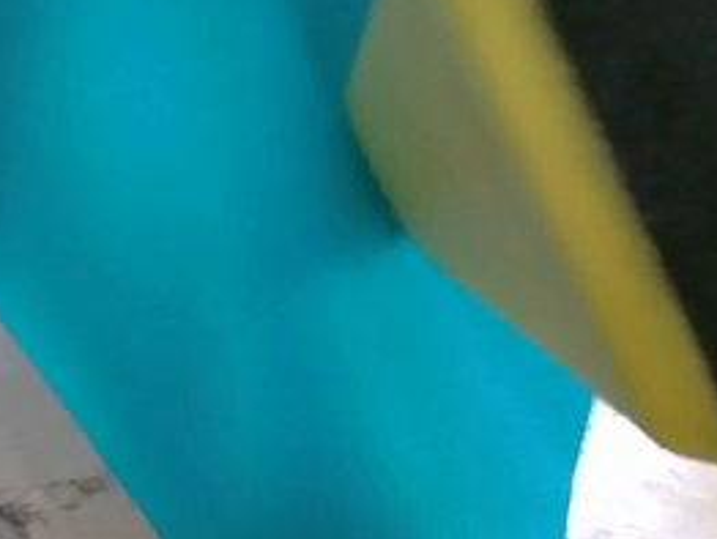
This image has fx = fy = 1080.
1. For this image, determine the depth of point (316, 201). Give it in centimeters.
About 9.3cm.
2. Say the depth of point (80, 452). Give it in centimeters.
About 9.2cm.
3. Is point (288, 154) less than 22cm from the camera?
Yep.
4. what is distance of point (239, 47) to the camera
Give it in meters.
About 0.091m.
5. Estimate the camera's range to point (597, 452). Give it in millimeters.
About 100mm.
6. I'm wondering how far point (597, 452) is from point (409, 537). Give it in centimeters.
About 1.9cm.
